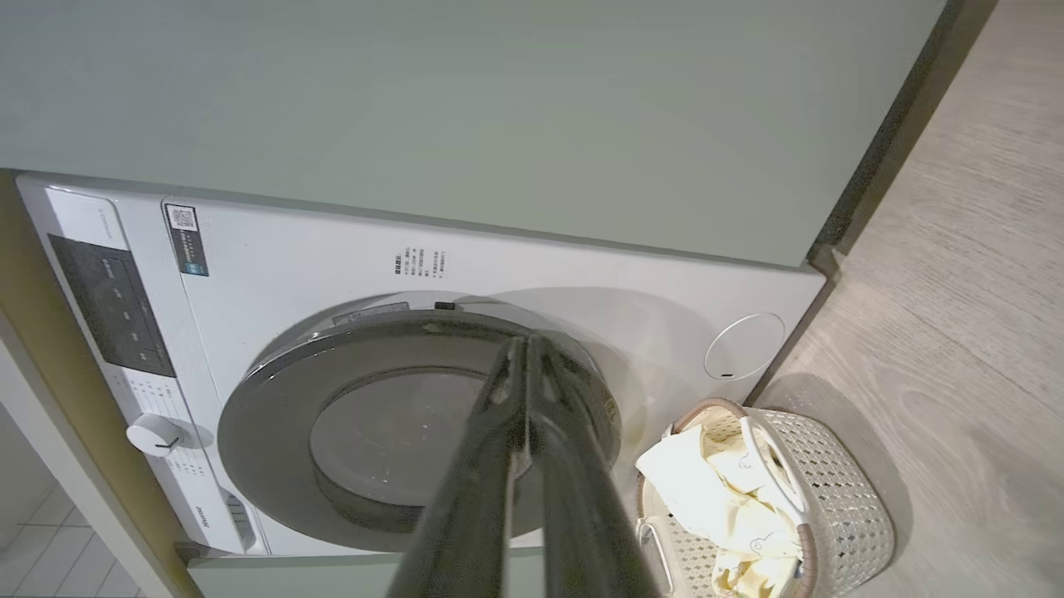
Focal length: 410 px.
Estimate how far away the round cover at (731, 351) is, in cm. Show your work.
Actual size: about 11.5 cm
Edge pixels: (703, 363), (784, 331)
Size in pixels = sqrt((784 - 703)^2 + (363 - 331)^2) = 87 px
Distance = focal length * actual size / size in pixels = 410 * 11.5 / 87 = 54.2 cm
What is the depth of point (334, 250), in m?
0.375
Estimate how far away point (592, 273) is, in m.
0.430
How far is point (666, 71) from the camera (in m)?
0.336
